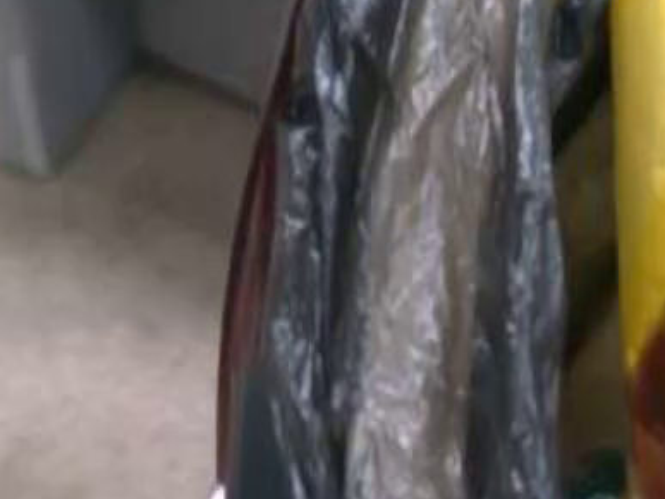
Question: Using depth, how far is the spot at pixel [409, 338] from the spot at pixel [33, 171], in metres?
Answer: Estimated: 0.592 metres.

Question: How far is it from the spot at pixel [423, 55] over to the spot at pixel [372, 360], in metres?
Answer: Best guess: 0.034 metres.

Question: Tell me how far into the scene the spot at pixel [423, 55] sits, measured from the camera. Measure in metres.
Answer: About 0.121 metres.

Question: Checking: how far is the spot at pixel [384, 193] from the spot at pixel [471, 319], in metres?
Answer: 0.018 metres or so.

Question: Assess if the spot at pixel [384, 193] is at a larger distance from the camera than the spot at pixel [33, 171].
Answer: No

Question: How far off is the spot at pixel [409, 338] from whoever took this picture, in metres?
Answer: The spot at pixel [409, 338] sits about 0.110 metres away.

